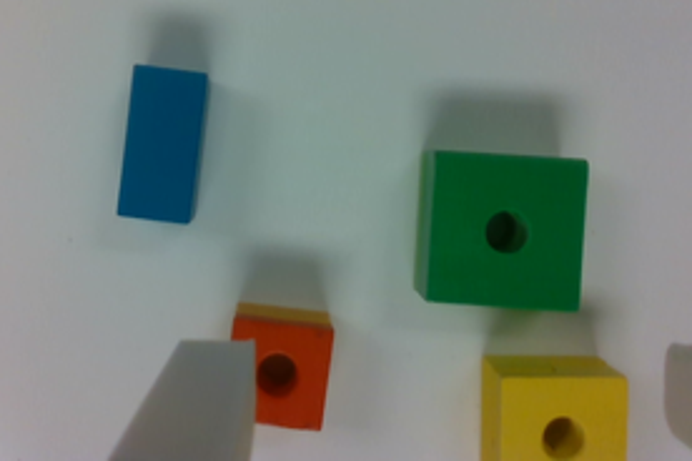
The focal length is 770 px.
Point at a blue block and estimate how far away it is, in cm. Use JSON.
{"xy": [169, 98], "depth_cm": 29.5}
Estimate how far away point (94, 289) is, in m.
0.322
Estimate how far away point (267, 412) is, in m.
0.295
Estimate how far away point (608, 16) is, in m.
0.324
